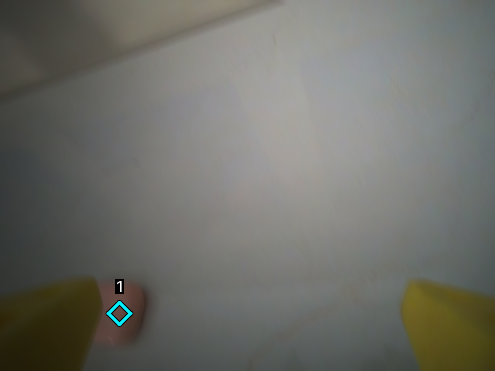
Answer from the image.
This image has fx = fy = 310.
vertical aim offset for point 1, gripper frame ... 112 mm down
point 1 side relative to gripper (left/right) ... left
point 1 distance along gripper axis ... 86 mm
